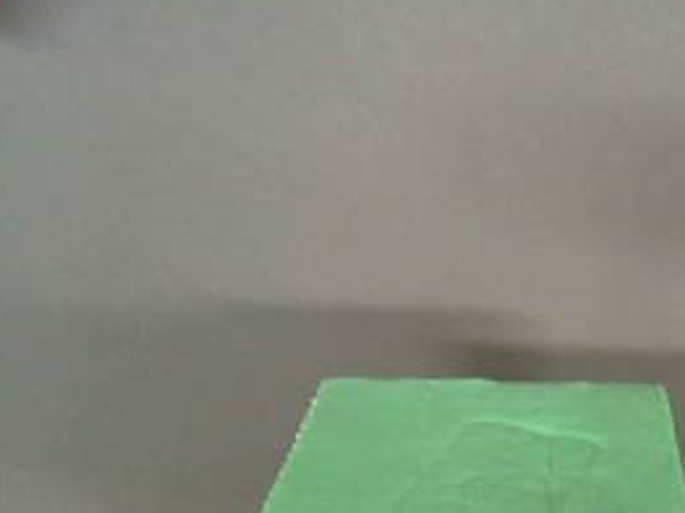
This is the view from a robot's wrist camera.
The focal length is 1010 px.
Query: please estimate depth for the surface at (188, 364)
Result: 24.1 centimeters.
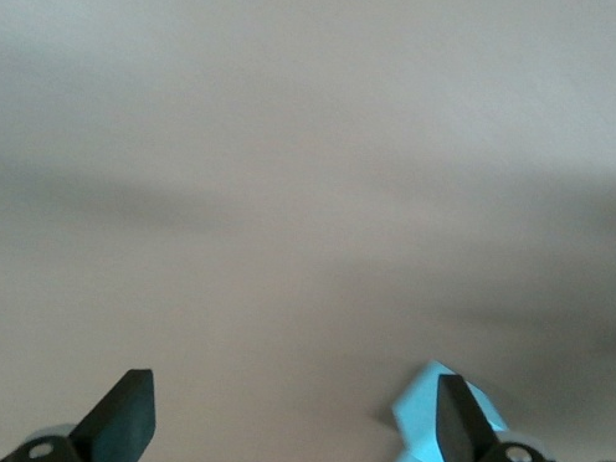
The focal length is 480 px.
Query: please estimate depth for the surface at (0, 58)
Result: 35.3 centimeters.
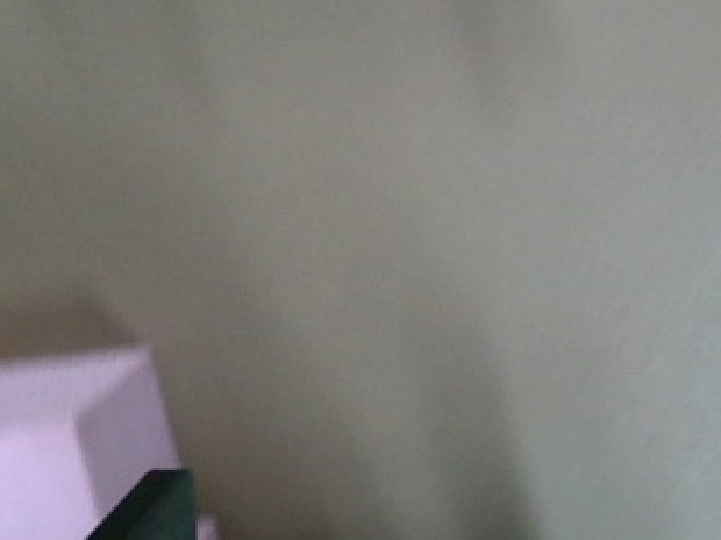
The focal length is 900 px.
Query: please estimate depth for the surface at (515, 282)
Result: 31.5 centimeters.
